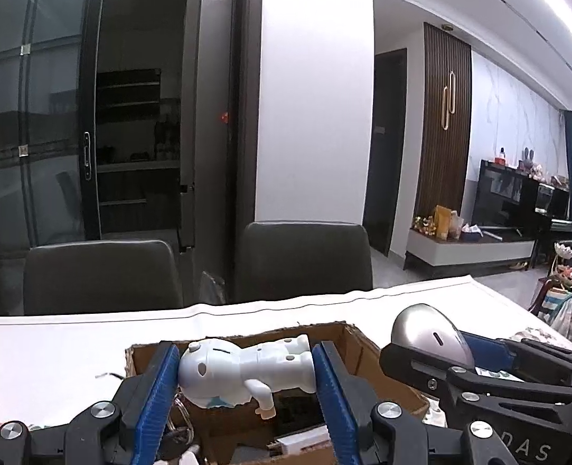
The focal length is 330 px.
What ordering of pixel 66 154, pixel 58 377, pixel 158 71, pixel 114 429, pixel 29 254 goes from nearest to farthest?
pixel 114 429 < pixel 58 377 < pixel 29 254 < pixel 66 154 < pixel 158 71

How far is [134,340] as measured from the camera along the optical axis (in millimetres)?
497

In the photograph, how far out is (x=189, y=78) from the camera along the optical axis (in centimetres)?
142.9

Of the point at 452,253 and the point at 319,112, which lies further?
the point at 452,253

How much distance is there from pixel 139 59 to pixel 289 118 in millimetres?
2172

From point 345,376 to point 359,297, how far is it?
655mm

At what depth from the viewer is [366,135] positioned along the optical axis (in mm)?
1580

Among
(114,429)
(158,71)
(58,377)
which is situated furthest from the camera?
(158,71)

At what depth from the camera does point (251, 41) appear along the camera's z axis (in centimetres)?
125.0

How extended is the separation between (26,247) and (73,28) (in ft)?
3.62

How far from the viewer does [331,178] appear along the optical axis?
1.58m

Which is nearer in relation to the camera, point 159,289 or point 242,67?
point 159,289

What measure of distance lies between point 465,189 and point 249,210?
252.2 cm

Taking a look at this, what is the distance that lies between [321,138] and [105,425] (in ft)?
5.03

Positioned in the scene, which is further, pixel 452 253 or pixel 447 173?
pixel 447 173

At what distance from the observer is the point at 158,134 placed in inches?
118.67

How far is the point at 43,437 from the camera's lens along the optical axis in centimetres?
5.5

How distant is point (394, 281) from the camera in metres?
2.64

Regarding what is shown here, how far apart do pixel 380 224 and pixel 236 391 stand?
11.209 ft

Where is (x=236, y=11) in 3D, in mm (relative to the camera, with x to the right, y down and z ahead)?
(-194, -1072, 1288)

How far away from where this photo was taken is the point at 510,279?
113.40 inches

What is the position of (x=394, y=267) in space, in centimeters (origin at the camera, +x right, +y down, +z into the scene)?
(103.4, 31.1, 294.4)

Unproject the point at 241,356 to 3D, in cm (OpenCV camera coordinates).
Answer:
(-1.6, 4.5, 11.0)
